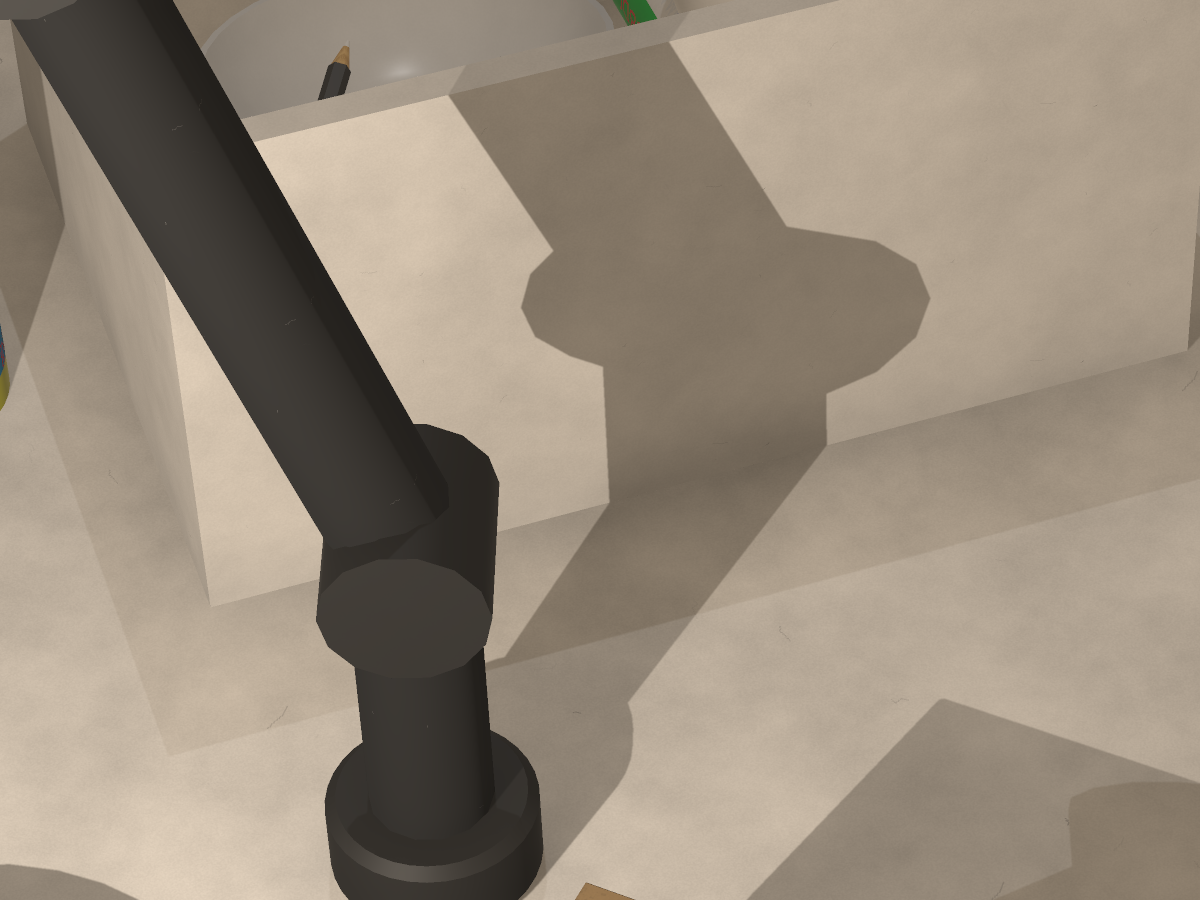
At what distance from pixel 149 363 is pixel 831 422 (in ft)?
0.868

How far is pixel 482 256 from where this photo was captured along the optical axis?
1.650 metres

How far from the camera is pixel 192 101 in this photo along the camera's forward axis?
1.372m

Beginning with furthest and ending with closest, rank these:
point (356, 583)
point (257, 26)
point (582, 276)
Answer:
point (257, 26)
point (582, 276)
point (356, 583)

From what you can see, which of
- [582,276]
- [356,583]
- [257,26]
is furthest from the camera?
[257,26]

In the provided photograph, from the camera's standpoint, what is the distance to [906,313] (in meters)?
1.741

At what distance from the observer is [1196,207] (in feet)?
5.754

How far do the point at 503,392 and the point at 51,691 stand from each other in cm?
20.1

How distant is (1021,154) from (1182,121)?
6.5cm

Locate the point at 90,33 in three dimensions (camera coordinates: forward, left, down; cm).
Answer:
(134.3, 15.0, -12.2)

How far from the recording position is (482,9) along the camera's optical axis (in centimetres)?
187.6

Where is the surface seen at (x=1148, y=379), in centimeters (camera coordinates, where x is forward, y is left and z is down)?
(179.6, -21.5, -2.8)

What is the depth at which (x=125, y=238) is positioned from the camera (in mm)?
1692

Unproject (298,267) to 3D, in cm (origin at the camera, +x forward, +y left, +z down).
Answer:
(142.4, 9.4, -5.7)

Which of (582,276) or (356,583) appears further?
(582,276)

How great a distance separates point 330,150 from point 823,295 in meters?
0.223

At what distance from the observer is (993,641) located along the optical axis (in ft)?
5.575

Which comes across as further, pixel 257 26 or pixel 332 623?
pixel 257 26

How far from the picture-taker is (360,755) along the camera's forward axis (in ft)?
5.327

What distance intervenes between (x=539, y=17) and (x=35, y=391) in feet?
0.839

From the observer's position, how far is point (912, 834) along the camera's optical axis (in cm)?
163.4

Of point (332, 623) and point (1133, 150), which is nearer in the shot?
point (332, 623)

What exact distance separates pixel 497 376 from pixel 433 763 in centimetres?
18.6
